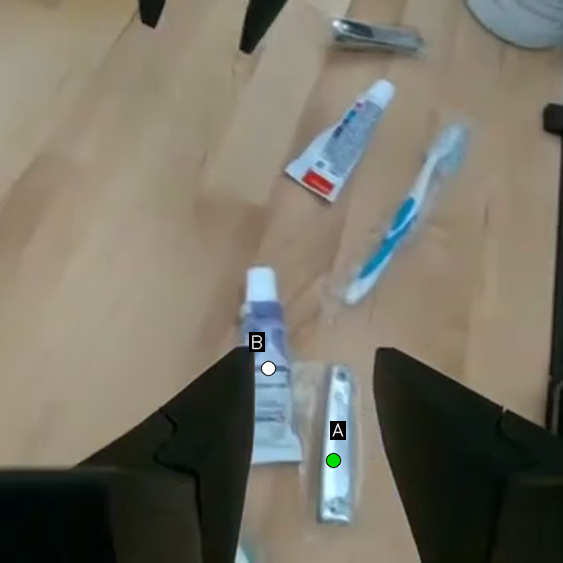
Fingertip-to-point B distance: 5.9 inches.
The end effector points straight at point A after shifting 0.8 inches to the right and 4.4 inches down.
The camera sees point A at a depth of 9.9 inches.
